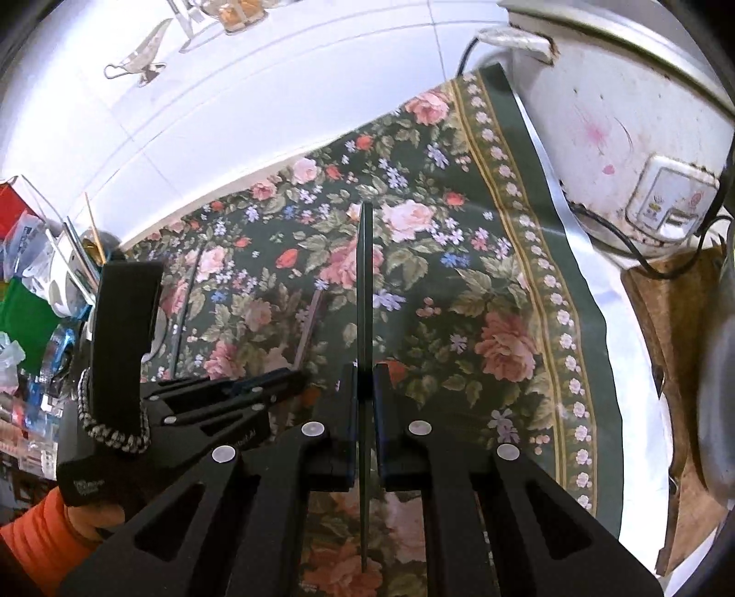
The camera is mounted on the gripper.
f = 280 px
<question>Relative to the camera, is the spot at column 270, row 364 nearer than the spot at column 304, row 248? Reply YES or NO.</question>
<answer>YES</answer>
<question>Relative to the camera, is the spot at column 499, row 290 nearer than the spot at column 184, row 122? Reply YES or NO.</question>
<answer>YES</answer>
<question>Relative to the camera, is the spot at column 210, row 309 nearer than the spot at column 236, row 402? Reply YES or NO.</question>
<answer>NO</answer>
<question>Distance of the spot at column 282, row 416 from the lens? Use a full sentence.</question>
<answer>The z-distance from the camera to the spot at column 282, row 416 is 21.5 cm.</answer>
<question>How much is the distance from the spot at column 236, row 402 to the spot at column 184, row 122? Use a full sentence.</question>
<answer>Measured point to point, the spot at column 236, row 402 and the spot at column 184, row 122 are 37.5 cm apart.</answer>
